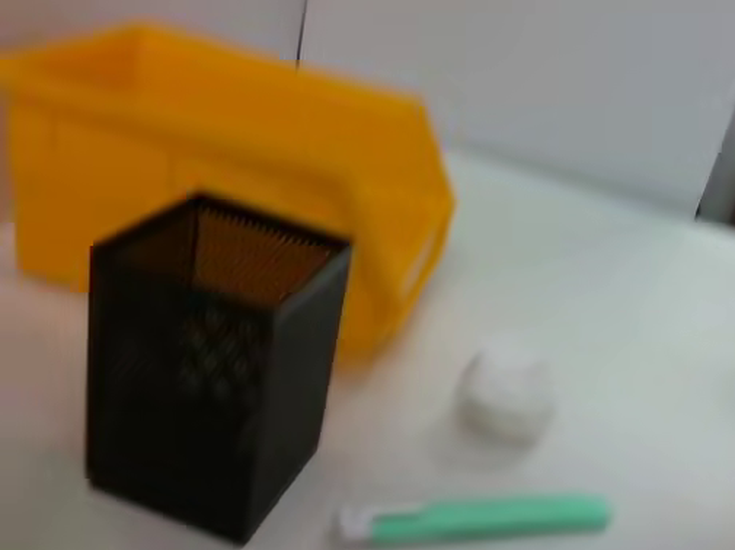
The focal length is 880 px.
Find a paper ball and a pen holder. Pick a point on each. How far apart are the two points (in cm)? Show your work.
Paper ball: pixel (508, 392), depth: about 43.8 cm
Pen holder: pixel (211, 358), depth: about 31.2 cm
Offset in the image plane: about 11.5 cm
Depth offset = 43.8 - 31.2 = 12.6 cm
Total distance = sqrt(offset in the image plane^2 + depth offset^2) = sqrt(11.5^2 + 12.6^2) = 17.1 cm
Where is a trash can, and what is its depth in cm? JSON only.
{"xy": [235, 160], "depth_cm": 41.7}
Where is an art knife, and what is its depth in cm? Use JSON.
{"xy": [473, 517], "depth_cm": 37.4}
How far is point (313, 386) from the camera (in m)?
0.365
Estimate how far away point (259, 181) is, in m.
0.420
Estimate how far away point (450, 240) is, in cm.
64.7
